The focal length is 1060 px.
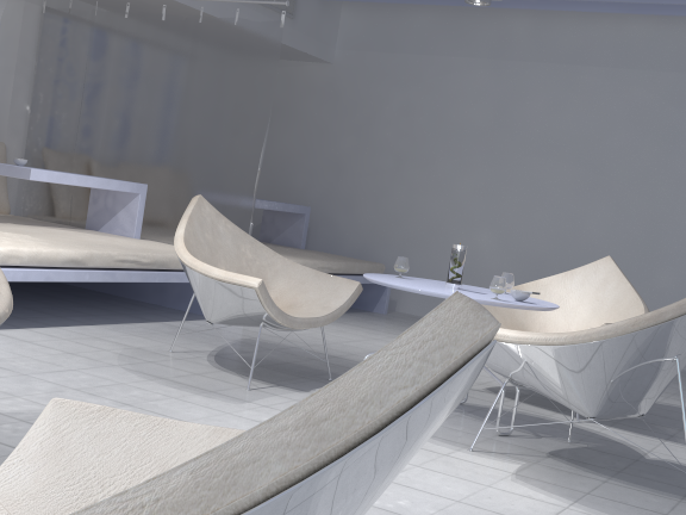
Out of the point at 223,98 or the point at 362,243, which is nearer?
the point at 223,98

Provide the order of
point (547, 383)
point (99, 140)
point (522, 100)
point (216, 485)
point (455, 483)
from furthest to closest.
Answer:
point (522, 100) → point (99, 140) → point (547, 383) → point (455, 483) → point (216, 485)

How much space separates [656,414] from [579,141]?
319 cm

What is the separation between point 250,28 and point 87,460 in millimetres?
5340

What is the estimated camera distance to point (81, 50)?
7132mm

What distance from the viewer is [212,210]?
4.96 meters

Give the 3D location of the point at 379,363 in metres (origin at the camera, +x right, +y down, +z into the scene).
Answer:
(0.03, 0.08, 0.85)

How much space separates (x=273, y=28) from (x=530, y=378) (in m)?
3.43

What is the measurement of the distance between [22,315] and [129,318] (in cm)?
67

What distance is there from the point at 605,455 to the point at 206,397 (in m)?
1.57

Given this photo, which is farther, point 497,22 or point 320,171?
point 320,171

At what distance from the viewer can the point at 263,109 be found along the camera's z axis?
647cm

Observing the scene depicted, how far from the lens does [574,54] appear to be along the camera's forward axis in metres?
8.21

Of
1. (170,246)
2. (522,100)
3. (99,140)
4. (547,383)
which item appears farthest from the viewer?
(522,100)

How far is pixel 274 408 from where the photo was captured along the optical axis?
160 inches

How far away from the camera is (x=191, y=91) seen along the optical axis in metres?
6.71

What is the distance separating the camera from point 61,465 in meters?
1.46

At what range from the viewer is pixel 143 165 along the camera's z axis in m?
6.88

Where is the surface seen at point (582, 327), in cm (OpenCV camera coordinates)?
(120, 35, 538)

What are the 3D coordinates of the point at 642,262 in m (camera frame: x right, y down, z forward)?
(2.21, 0.04, 7.94)

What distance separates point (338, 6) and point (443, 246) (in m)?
2.27

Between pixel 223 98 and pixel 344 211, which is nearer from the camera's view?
pixel 223 98

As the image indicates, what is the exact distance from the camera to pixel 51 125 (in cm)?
722
